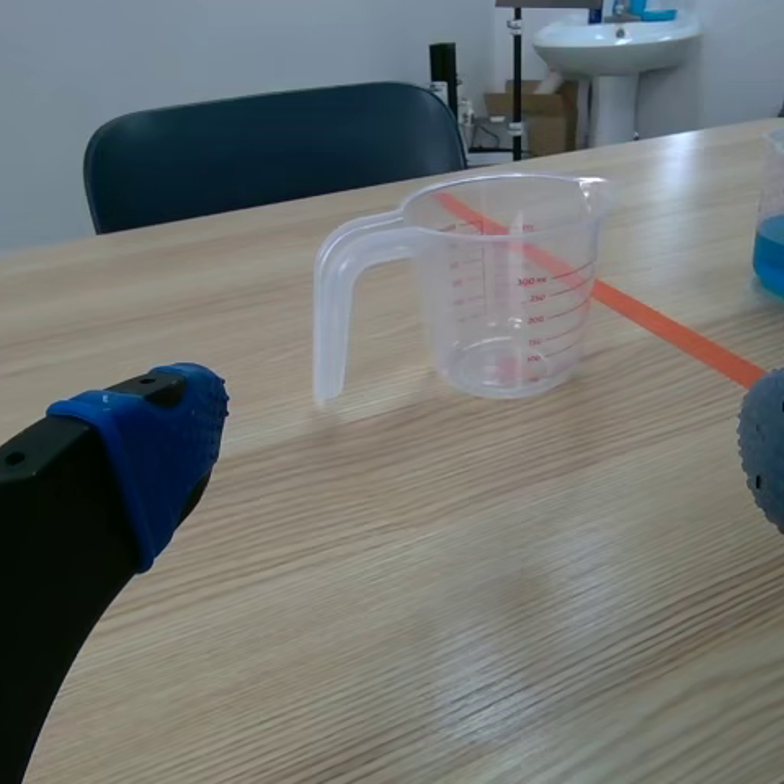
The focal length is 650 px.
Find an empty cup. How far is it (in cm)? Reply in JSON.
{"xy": [507, 286], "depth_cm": 26.6}
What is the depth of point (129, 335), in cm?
39.7
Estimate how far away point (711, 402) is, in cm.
29.5
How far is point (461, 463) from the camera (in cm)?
27.0
